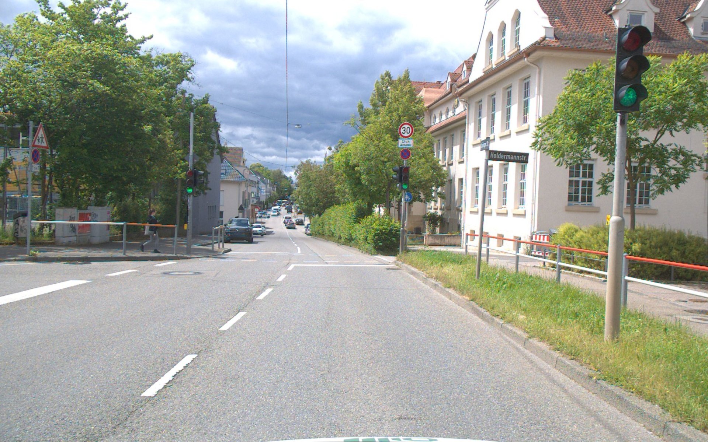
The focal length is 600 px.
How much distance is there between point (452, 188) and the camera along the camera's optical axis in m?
55.7

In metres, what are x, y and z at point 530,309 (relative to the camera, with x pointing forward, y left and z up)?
(8.43, -2.42, -1.24)

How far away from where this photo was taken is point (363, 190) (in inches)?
1282

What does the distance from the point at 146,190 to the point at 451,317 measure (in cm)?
3063

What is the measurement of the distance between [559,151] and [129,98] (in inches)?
667

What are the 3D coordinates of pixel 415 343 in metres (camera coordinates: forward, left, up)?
(7.26, -0.68, -1.47)

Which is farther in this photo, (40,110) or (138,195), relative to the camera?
(138,195)

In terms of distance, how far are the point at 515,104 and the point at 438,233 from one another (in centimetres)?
1829

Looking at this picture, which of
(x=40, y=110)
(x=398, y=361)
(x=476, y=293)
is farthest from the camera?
(x=40, y=110)

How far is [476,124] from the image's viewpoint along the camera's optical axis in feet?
124

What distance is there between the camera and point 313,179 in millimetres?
63832

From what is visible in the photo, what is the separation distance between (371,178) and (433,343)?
20936mm

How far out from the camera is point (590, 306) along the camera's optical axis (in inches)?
347

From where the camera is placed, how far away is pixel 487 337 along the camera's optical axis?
7707mm

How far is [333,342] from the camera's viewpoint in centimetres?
735

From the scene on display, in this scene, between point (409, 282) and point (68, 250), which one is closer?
point (409, 282)

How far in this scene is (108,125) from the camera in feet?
84.3

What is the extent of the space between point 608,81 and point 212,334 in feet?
45.5

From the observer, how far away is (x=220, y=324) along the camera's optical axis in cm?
850

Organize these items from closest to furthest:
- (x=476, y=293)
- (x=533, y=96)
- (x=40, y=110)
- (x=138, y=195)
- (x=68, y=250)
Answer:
(x=476, y=293), (x=68, y=250), (x=40, y=110), (x=533, y=96), (x=138, y=195)

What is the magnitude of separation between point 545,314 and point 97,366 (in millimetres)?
5652

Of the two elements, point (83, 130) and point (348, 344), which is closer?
point (348, 344)

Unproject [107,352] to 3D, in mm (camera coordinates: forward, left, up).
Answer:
(6631, 2810, -1438)
